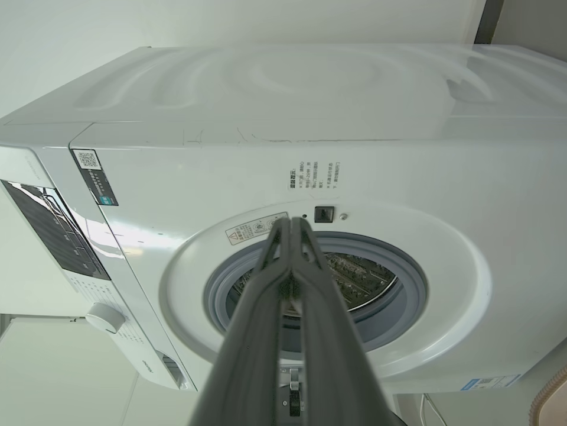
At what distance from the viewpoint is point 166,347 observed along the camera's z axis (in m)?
0.525

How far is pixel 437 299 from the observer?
0.443 meters

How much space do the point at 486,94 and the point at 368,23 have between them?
18.87 inches

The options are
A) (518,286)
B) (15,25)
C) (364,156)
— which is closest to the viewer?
(364,156)

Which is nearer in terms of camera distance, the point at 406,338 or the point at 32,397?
the point at 406,338

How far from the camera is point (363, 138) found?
0.863 feet

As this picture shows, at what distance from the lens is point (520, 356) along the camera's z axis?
0.534m

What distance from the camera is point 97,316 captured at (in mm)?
441

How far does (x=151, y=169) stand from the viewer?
0.279 m

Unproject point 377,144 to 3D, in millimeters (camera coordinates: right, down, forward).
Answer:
(85, -63, 260)

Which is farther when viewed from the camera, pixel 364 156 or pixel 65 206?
pixel 65 206

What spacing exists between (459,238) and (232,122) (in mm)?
292

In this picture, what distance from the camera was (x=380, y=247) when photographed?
36.9cm

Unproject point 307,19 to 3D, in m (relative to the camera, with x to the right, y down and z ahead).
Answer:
(0.059, -0.483, 0.704)

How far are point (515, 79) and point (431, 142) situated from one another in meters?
0.312

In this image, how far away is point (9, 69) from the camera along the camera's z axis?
779mm

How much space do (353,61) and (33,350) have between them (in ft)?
5.919

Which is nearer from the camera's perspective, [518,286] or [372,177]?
[372,177]

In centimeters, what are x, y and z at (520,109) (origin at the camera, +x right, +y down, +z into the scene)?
(27.1, -11.8, 31.5)

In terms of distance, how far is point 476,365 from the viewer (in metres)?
0.551

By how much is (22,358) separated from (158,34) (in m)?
1.547

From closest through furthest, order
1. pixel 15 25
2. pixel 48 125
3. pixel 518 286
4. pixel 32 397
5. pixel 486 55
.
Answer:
pixel 48 125 < pixel 518 286 < pixel 486 55 < pixel 15 25 < pixel 32 397

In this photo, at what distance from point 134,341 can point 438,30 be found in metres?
0.986
